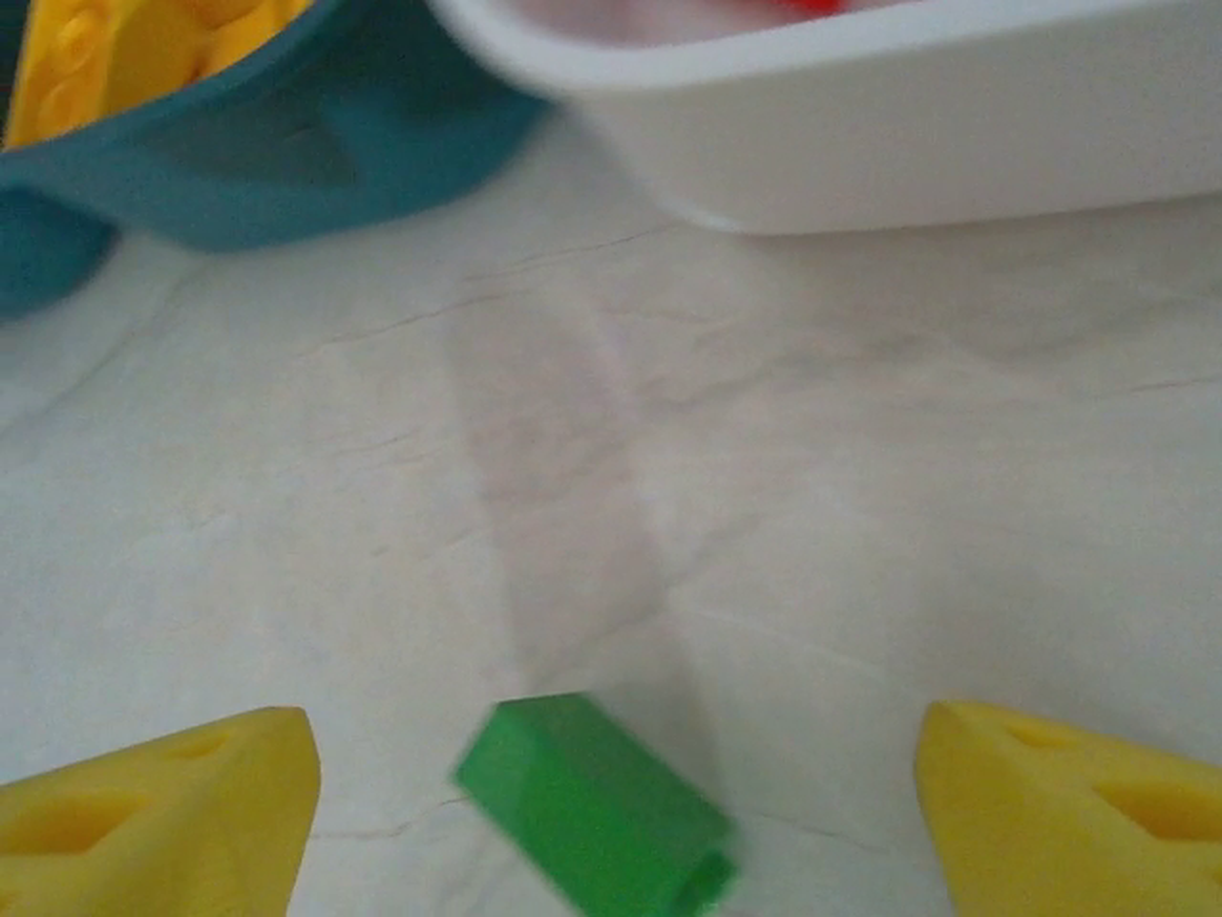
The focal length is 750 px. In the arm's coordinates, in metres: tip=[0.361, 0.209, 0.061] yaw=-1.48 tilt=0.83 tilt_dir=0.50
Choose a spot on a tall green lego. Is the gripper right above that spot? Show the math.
Tall green lego: at (613, 826)
Going straight down, the gripper lands at: (722, 721)
Error right in the image ≈ -0.010 m
Error up in the image ≈ -0.014 m
Image right, in the arm's axes = (cos(yaw), sin(yaw)) = (cos(-1.48), sin(-1.48)) = (0.091, -0.996)
Image up, in the arm's axes = (-sin(yaw), cos(yaw)) = (0.996, 0.091)
Move = error right × image right + error up × image up = -0.010 × (0.091, -0.996) + (-0.014) × (0.996, 0.091) = (-0.015, 0.009) m
Goal = tip + move = (0.361, 0.209) + (-0.015, 0.009) = (0.346, 0.218) m
Length of the move = √((-0.015)² + 0.009²) = 0.017 m
Lined up (within 0.02 m)? 0.017 < 0.02, so yes
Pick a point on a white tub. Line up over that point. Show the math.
White tub: at (919, 113)
Going straight down, the gripper lands at: (722, 721)
Error right in the image ≈ 0.044 m
Error up in the image ≈ 0.075 m
Image right, in the arm's axes = (cos(yaw), sin(yaw)) = (cos(-1.48), sin(-1.48)) = (0.091, -0.996)
Image up, in the arm's axes = (-sin(yaw), cos(yaw)) = (0.996, 0.091)
Move = error right × image right + error up × image up = 0.044 × (0.091, -0.996) + 0.075 × (0.996, 0.091) = (0.079, -0.037) m
Goal = tip + move = (0.361, 0.209) + (0.079, -0.037) = (0.440, 0.172) m
Length of the move = √(0.079² + (-0.037)²) = 0.087 m
Already lined up (within 0.02 m)? 0.087 ≥ 0.02, so no
